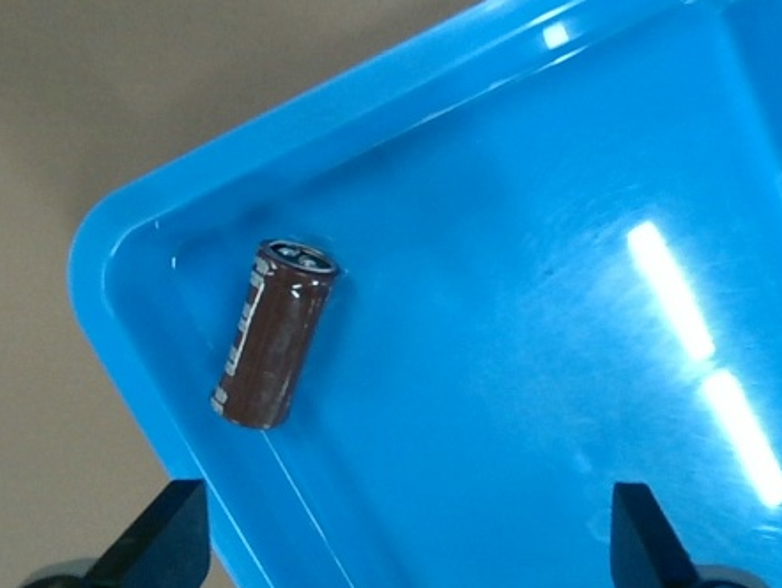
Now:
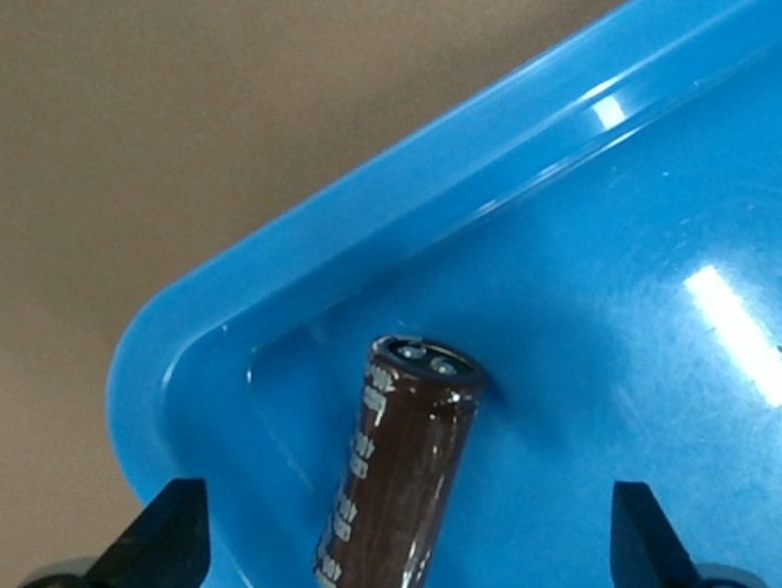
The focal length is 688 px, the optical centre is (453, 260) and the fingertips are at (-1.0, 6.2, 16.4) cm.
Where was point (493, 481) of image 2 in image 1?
[343, 344]
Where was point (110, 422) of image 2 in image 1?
[70, 284]
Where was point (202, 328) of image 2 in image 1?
[140, 220]
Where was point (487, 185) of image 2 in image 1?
[364, 129]
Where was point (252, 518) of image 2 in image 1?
[167, 360]
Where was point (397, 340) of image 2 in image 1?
[278, 243]
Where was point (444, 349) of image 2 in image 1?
[310, 251]
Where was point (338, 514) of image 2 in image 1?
[227, 357]
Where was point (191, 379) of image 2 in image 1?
[130, 258]
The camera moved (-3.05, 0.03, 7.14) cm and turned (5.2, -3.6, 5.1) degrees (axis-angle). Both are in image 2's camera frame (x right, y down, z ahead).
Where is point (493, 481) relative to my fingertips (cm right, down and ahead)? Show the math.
In image 1: (343, 344)
Lens distortion: small
Without the rotation = (343, 344) rotated by (-5.2, 3.6, -5.1) degrees = (396, 415)
Shift in x = 396 - 493 = -97 px
Pixels from centre = 396 - 453 = -57 px
Depth = (focal length * move right - pixels from centre * move ahead) / shift = (688 * (-3.05) - (-57) * 7.14) / (-97) = (-2098.4 - (-406.98)) / (-97) = -1691.42 / (-97) = 17.4 cm
Right of the camera = (x - centre x) * depth / focal length = (493 - 453) * 17.4 / 688 = 1.0 cm
Down from the camera = (y - centre y) * depth / focal length = (481 - 260) * 17.4 / 688 = 5.6 cm
Offset = (right, down, depth) - fingertips = (1.0, 5.6, 17.4) - (-1.0, 6.2, 16.4) = (2.0, -0.6, 1.0) cm
Between the fingers? maybe
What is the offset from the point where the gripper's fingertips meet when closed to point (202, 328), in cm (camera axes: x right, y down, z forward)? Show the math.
In image 1: (140, 220)
Lens distortion: small
Without the rotation = (140, 220) rotated by (-5.2, 3.6, -5.1) degrees = (191, 308)
Shift in y = 308 - 328 = -20 px
Pixels from centre = 308 - 260 = 48 px
Depth = (focal length * move down - pixels from centre * move ahead) / shift = (688 * 0.03 - 48 * 7.14) / (-20) = (20.64 - 342.72) / (-20) = -322.08 / (-20) = 16.1 cm
Right of the camera = (x - centre x) * depth / focal length = (202 - 453) * 16.1 / 688 = -5.9 cm
Down from the camera = (y - centre y) * depth / focal length = (328 - 260) * 16.1 / 688 = 1.6 cm
Offset = (right, down, depth) - fingertips = (-5.9, 1.6, 16.1) - (-1.0, 6.2, 16.4) = (-4.9, -4.6, -0.3) cm
Between the fingers? no
